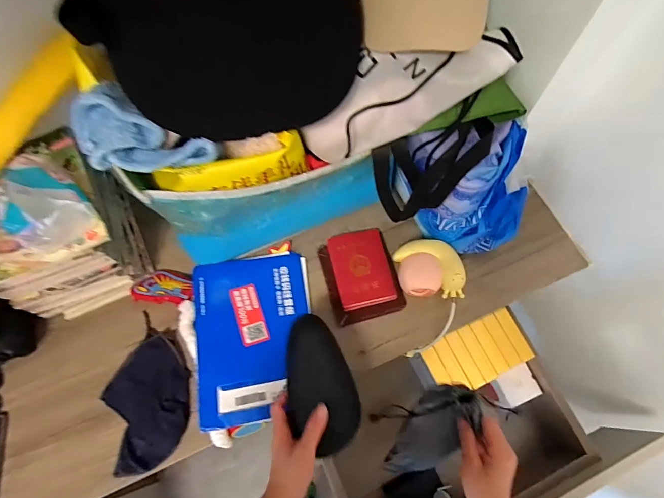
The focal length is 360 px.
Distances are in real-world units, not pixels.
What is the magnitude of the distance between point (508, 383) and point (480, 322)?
12.3cm

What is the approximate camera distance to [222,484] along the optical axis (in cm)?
113.1

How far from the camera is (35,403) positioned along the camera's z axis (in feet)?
1.882

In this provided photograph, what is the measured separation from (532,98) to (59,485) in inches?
33.62

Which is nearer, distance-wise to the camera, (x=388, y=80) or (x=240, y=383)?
(x=388, y=80)

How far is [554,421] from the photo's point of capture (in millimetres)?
641

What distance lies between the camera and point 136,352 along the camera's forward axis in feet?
1.910

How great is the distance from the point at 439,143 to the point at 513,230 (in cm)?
20.2

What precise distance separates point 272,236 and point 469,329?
38.3 cm

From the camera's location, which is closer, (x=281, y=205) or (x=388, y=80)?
(x=388, y=80)

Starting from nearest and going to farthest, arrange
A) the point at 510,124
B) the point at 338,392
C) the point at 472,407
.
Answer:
the point at 472,407
the point at 338,392
the point at 510,124

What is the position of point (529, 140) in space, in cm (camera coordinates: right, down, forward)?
(35.8, -19.4, 64.6)

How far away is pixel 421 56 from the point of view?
0.422m

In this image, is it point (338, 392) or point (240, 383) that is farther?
point (240, 383)

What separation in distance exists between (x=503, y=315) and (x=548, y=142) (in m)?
0.315

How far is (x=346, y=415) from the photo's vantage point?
456 mm

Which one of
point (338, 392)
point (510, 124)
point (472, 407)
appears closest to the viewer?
point (472, 407)

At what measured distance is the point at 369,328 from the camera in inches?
23.64

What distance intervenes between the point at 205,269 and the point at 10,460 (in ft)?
1.229

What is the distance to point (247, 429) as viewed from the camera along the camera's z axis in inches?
20.91

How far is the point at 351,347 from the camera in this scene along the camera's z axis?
1.895 feet

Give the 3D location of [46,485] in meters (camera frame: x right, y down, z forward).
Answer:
(-0.401, 0.336, 0.524)

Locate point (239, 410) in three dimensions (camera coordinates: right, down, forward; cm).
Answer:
(-13.2, 23.5, 52.1)
